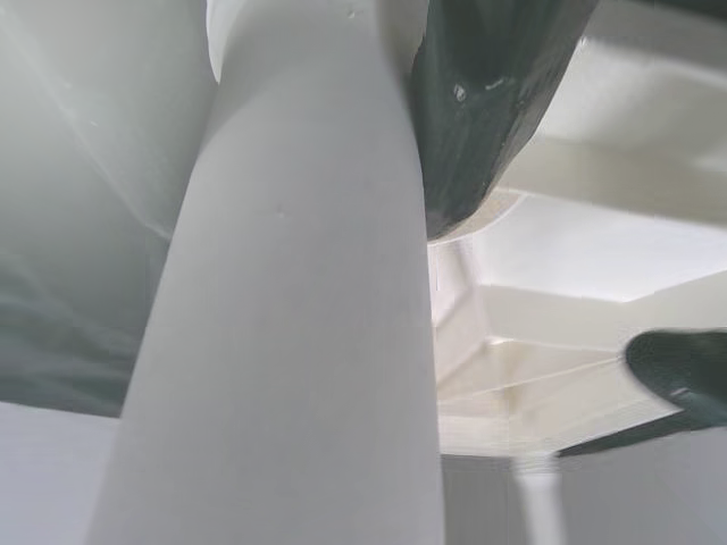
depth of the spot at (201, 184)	6.1 cm
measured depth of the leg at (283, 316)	5.2 cm
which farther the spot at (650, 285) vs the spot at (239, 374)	The spot at (650, 285)
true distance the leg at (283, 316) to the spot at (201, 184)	2.3 cm
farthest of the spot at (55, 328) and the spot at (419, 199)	The spot at (55, 328)
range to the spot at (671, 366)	11.7 cm
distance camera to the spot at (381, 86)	6.7 cm
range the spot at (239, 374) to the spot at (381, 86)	4.5 cm
